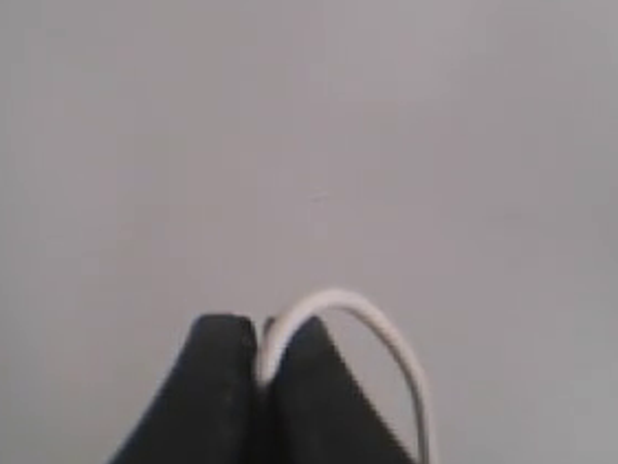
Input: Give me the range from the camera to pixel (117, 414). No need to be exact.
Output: 740 mm
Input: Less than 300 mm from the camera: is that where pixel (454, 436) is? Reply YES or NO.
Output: NO
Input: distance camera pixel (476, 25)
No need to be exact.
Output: 529 mm
